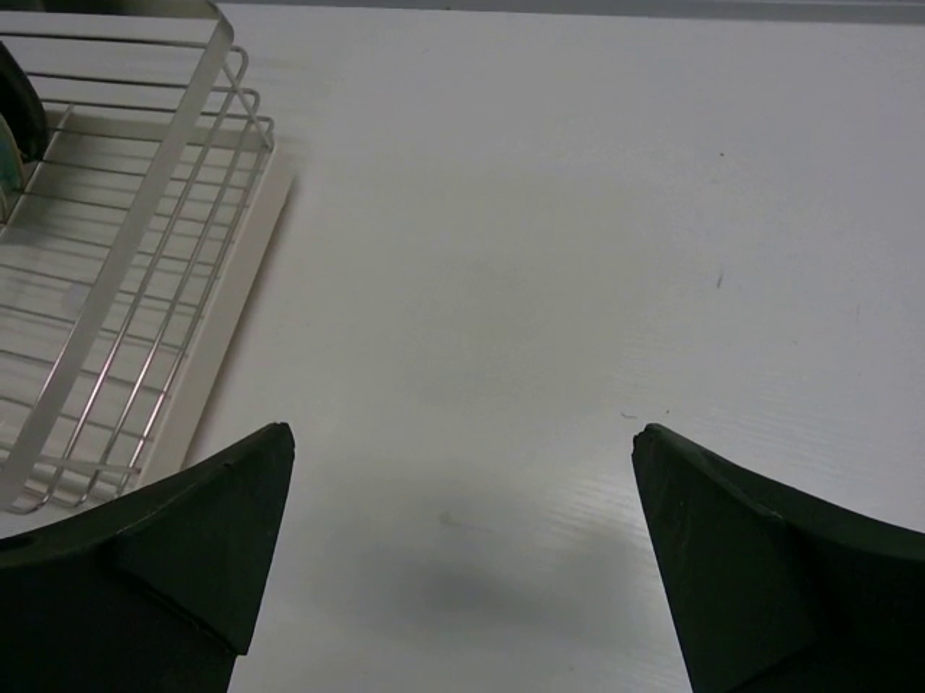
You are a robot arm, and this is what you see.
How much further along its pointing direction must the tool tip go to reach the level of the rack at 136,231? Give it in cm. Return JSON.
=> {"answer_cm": 16.1}
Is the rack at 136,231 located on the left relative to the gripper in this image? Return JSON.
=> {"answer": true}
